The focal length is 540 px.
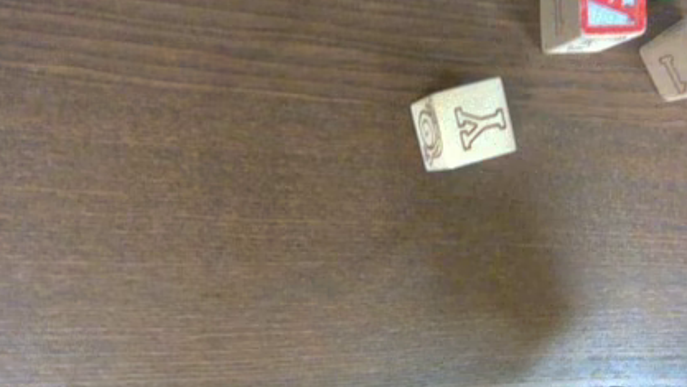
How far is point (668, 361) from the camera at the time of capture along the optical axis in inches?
10.33

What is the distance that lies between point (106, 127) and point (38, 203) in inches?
1.63

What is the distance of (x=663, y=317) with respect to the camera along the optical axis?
262mm

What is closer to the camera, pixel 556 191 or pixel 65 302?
pixel 65 302

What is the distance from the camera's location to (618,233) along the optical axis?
0.258 meters

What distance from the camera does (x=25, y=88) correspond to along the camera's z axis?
0.711 feet

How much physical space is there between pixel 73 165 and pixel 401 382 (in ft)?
0.559

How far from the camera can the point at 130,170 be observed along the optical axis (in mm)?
223

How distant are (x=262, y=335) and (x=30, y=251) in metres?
0.102

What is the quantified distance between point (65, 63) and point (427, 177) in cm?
15.9

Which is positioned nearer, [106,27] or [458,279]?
[106,27]

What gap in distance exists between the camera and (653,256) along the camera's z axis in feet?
0.856

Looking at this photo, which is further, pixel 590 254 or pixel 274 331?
pixel 590 254

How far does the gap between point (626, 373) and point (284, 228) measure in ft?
0.604

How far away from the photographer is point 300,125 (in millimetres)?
234

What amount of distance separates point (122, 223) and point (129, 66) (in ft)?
0.212

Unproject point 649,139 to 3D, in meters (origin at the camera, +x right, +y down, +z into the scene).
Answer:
(0.148, -0.026, 0.261)

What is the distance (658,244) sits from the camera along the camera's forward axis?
261 millimetres

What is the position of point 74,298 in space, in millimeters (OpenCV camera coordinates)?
(-112, 44, 219)

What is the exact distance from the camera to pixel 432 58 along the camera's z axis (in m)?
0.243

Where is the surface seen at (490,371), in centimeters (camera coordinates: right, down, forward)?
(6.9, 8.4, 24.7)
